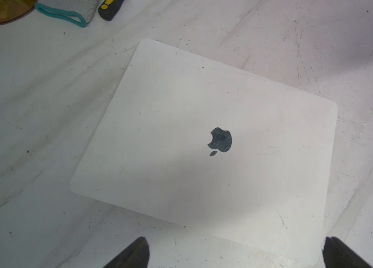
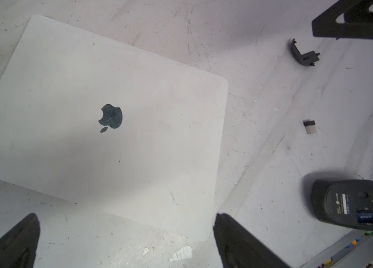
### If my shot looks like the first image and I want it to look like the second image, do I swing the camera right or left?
right

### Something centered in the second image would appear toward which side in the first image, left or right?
right

